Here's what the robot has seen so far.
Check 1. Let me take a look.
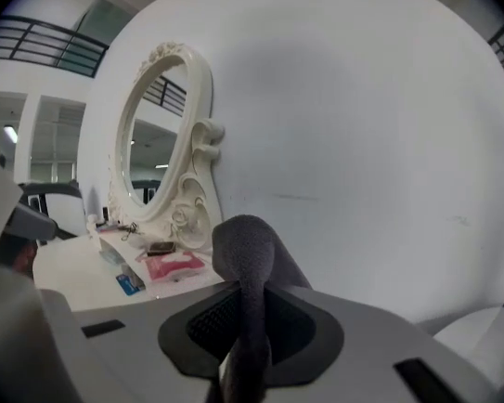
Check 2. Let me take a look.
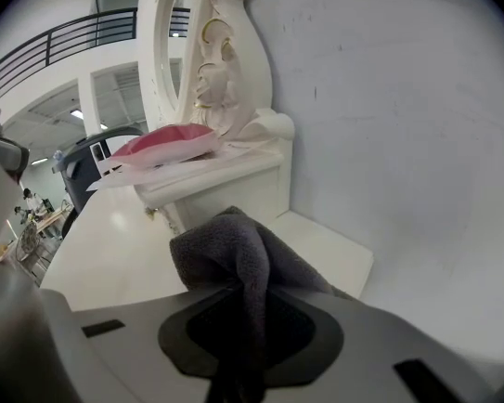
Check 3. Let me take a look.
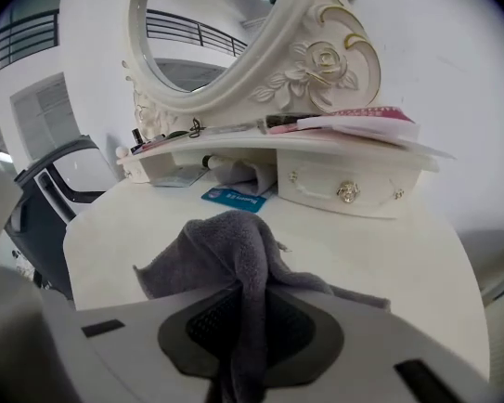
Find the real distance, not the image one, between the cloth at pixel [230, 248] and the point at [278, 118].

Just about 16.8 cm.

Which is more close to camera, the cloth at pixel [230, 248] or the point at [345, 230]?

That would be the cloth at pixel [230, 248].

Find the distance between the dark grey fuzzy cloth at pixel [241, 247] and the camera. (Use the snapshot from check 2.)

The dark grey fuzzy cloth at pixel [241, 247] sits about 9.6 cm away.

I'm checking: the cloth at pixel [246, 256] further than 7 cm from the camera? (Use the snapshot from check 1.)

Yes

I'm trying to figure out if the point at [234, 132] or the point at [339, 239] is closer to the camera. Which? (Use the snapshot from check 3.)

The point at [339, 239] is closer to the camera.

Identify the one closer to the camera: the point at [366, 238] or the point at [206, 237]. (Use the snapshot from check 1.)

The point at [366, 238] is in front.

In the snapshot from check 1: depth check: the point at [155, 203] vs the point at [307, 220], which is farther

It would be the point at [155, 203].

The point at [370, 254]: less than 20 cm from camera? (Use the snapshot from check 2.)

Yes

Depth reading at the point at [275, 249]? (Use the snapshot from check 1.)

About 10.5 cm from the camera.

